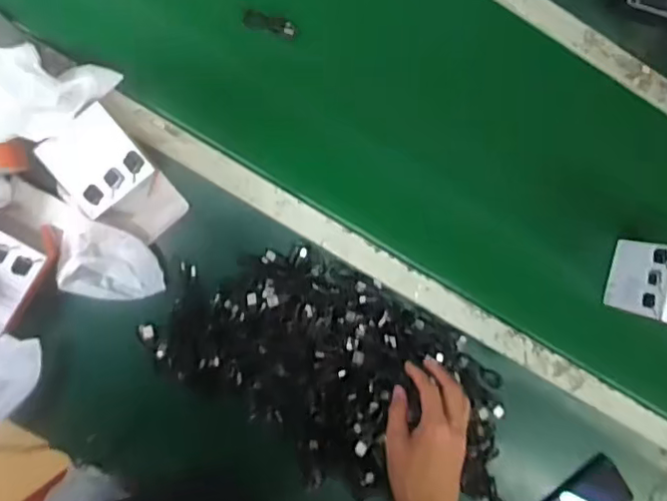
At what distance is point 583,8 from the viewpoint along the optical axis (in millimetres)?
851

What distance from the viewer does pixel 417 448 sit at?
62.1cm

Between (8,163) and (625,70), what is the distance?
2.830 feet

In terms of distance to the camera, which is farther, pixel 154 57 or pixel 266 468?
pixel 266 468

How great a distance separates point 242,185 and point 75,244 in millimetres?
224

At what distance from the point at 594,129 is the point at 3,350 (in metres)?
0.882

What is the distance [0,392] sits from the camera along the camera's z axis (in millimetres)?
694

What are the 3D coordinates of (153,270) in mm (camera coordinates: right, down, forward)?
(-230, 24, 726)

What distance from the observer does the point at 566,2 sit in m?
0.850

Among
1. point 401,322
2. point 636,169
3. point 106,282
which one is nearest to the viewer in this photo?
point 106,282

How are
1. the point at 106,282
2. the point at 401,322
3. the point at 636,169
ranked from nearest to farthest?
the point at 106,282 → the point at 401,322 → the point at 636,169

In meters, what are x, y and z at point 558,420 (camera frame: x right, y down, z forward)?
(0.316, 0.235, 0.902)

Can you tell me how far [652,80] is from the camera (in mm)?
879

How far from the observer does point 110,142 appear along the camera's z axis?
667 mm

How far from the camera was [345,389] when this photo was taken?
777mm

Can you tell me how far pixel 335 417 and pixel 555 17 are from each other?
640 millimetres

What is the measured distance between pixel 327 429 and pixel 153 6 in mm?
616

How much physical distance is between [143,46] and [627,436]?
0.888 metres

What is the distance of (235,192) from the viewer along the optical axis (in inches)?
30.37

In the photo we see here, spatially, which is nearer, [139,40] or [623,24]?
[139,40]

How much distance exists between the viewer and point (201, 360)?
74.8cm

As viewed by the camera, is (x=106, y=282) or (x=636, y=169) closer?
(x=106, y=282)

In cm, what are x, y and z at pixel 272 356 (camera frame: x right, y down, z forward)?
(-8.5, 13.8, 80.2)
